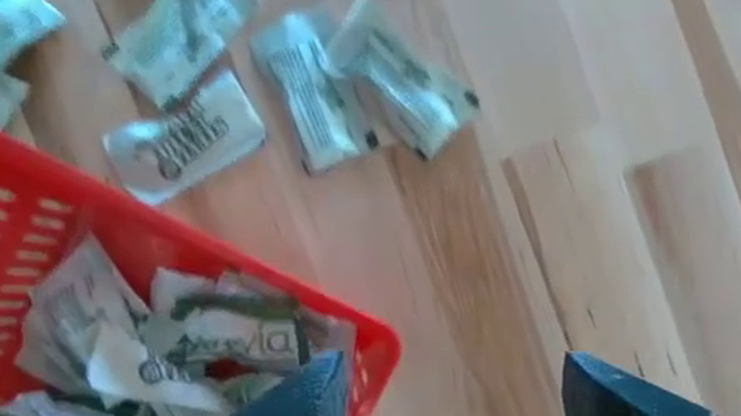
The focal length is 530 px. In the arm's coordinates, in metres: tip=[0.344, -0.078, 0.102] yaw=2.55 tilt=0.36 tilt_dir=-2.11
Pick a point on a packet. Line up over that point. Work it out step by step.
Packet: pixel (332, 124)
Where the gripper would land: (442, 325)
Gap right in the picture ≈ -0.045 m
Gap up in the picture ≈ 0.082 m
Picture right, in the arm's axes = (cos(yaw), sin(yaw)) = (cos(2.55), sin(2.55)) = (-0.830, 0.558)
Picture up, in the arm's axes = (-sin(yaw), cos(yaw)) = (-0.558, -0.830)
Move = gap right × picture right + gap up × picture up = -0.045 × (-0.830, 0.558) + 0.082 × (-0.558, -0.830) = (-0.008, -0.093) m
Goal = tip + move = (0.344, -0.078) + (-0.008, -0.093) = (0.336, -0.171) m
Length of the move = √((-0.008)² + (-0.093)²) = 0.093 m
Already lined up (within 0.02 m)? 0.093 ≥ 0.02, so no
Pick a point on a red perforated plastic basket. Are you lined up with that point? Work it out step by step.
Red perforated plastic basket: pixel (7, 205)
Where the gripper would land: (442, 325)
Gap right in the picture ≈ -0.153 m
Gap up in the picture ≈ 0.044 m
Picture right, in the arm's axes = (cos(yaw), sin(yaw)) = (cos(2.55), sin(2.55)) = (-0.830, 0.558)
Picture up, in the arm's axes = (-sin(yaw), cos(yaw)) = (-0.558, -0.830)
Move = gap right × picture right + gap up × picture up = -0.153 × (-0.830, 0.558) + 0.044 × (-0.558, -0.830) = (0.102, -0.122) m
Goal = tip + move = (0.344, -0.078) + (0.102, -0.122) = (0.446, -0.200) m
Length of the move = √(0.102² + (-0.122)²) = 0.159 m
Lined up (within 0.02 m)? 0.159 ≥ 0.02, so no
